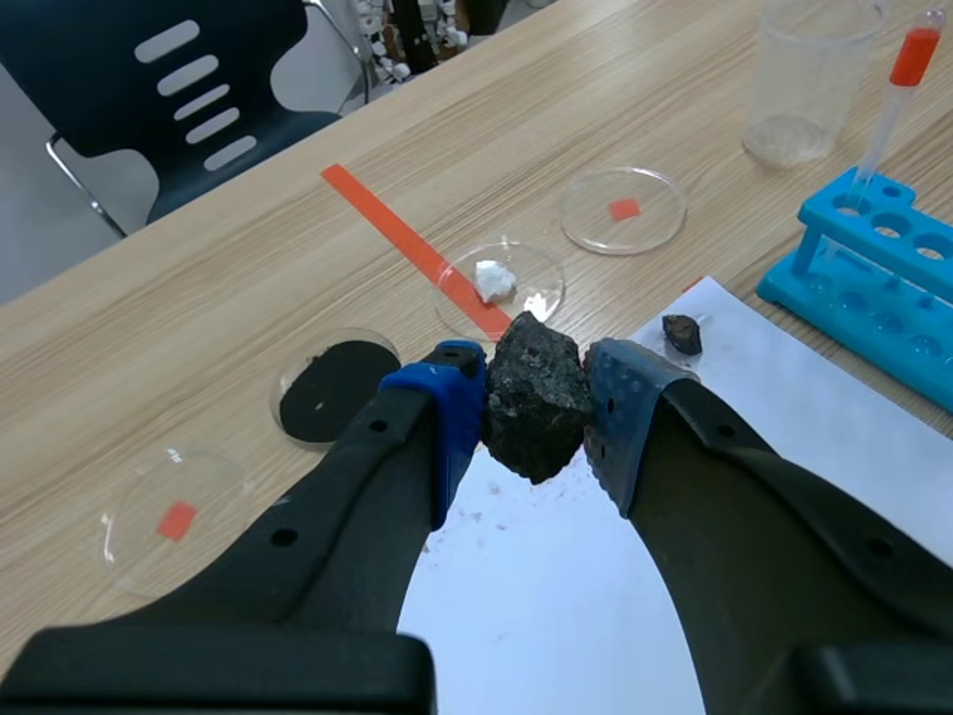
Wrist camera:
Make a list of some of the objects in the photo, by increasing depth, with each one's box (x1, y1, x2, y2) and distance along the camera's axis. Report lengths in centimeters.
plastic dropper: [850, 9, 946, 207]; 25.4 cm
white paper sheet: [401, 279, 953, 715]; 28.9 cm
blue test tube rack: [758, 170, 953, 411]; 34.4 cm
orange tape strip: [156, 500, 198, 542]; 34.8 cm
clear petri dish: [101, 447, 250, 597]; 35.2 cm
clear plastic cup: [743, 0, 886, 165]; 37.6 cm
clear petri dish: [270, 328, 401, 451]; 38.1 cm
orange tape strip: [322, 165, 511, 340]; 39.6 cm
white chunk: [475, 261, 517, 304]; 40.0 cm
clear petri dish: [435, 235, 566, 341]; 40.8 cm
clear petri dish: [560, 167, 686, 255]; 43.6 cm
orange tape strip: [608, 198, 642, 222]; 43.7 cm
black chair: [0, 0, 369, 237]; 98.9 cm

